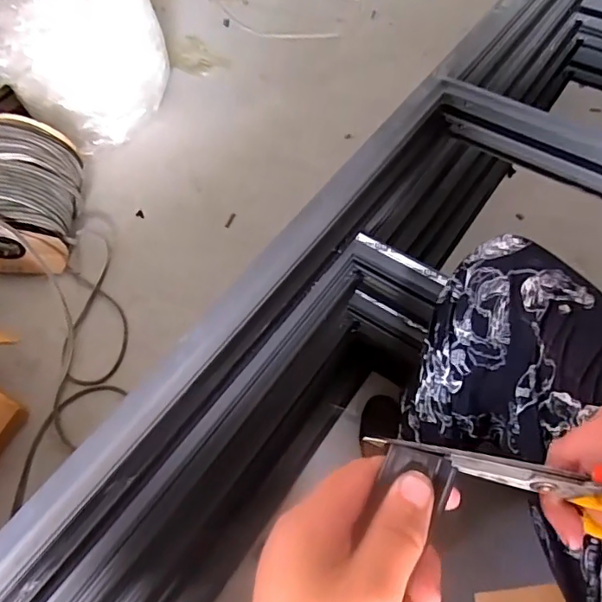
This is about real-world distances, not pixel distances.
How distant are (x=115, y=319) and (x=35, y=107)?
0.628 meters

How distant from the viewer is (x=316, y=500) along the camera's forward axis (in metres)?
0.225

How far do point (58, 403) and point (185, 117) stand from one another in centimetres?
85.2

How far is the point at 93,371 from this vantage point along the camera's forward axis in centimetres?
104.2

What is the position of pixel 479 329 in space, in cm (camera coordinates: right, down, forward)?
(18.5, 2.8, 53.9)

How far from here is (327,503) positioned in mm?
223

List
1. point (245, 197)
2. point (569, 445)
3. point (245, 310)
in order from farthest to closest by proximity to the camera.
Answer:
point (245, 197) > point (245, 310) > point (569, 445)

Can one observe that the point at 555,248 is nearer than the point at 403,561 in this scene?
No

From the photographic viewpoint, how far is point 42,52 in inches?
44.75

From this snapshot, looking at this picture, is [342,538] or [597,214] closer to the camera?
[342,538]

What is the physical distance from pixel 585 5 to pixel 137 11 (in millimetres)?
1099

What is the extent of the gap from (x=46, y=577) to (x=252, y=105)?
127.2cm

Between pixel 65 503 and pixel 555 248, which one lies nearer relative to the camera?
pixel 65 503

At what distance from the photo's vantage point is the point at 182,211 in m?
1.276

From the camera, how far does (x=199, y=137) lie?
55.76 inches

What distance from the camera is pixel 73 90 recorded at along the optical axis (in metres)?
1.232

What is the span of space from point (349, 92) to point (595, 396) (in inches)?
46.38

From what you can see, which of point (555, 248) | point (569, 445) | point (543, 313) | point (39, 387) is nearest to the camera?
point (569, 445)

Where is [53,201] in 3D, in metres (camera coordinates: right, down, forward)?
(-0.529, -0.212, 1.087)

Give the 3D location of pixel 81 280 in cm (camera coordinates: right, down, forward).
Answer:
(-49.9, -4.8, 116.7)

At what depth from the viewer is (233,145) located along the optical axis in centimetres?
140.9

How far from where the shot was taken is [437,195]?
98.0 cm

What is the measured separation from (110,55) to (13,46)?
0.230m
